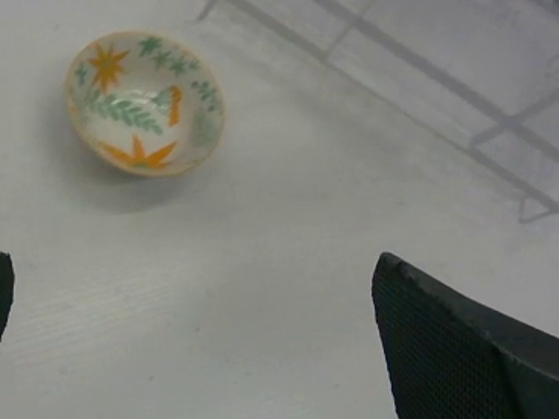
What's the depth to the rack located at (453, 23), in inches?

Roughly 27.9 inches.

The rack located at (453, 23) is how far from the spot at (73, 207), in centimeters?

Just about 49.9 centimeters.

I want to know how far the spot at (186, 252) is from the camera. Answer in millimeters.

462 millimeters or so.

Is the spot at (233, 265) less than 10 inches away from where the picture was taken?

No.

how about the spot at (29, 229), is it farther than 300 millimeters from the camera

Yes.

